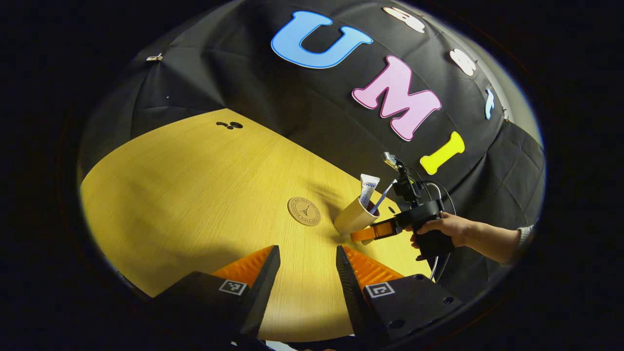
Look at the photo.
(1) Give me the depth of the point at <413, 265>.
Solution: The camera is 0.402m from the point at <413, 265>.
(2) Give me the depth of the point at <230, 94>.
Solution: The camera is 0.491m from the point at <230, 94>.
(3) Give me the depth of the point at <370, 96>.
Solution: The camera is 0.480m from the point at <370, 96>.
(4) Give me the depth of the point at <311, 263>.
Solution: The camera is 0.243m from the point at <311, 263>.
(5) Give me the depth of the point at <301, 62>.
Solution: The camera is 0.401m from the point at <301, 62>.
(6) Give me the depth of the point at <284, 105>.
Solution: The camera is 0.539m from the point at <284, 105>.
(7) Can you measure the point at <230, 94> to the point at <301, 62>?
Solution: It's about 0.320m.
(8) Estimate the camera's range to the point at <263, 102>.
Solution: 0.528m or so.
